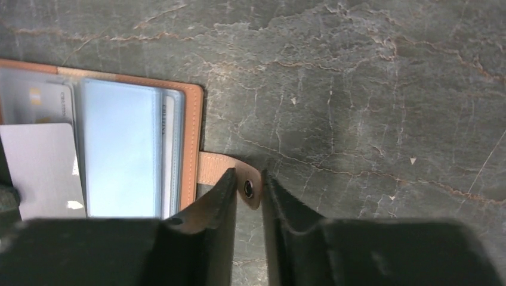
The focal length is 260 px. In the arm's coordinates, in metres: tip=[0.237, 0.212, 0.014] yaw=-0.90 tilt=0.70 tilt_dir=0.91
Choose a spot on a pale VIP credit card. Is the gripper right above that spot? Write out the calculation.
Pale VIP credit card: at (36, 101)
Where the gripper would land: (251, 169)
Error right in the picture ≈ -0.145 m
Error up in the picture ≈ 0.039 m
Picture right, in the arm's axes = (cos(yaw), sin(yaw)) = (cos(-0.90), sin(-0.90)) = (0.622, -0.783)
Picture up, in the arm's axes = (-sin(yaw), cos(yaw)) = (0.783, 0.622)
Move = error right · picture right + error up · picture up = -0.145 · (0.622, -0.783) + 0.039 · (0.783, 0.622) = (-0.060, 0.138) m
New position = tip + move = (0.237, 0.212) + (-0.060, 0.138) = (0.177, 0.350) m
Length of the move = √((-0.060)² + 0.138²) = 0.150 m
Lined up (within 0.02 m)? 0.150 ≥ 0.02, so no
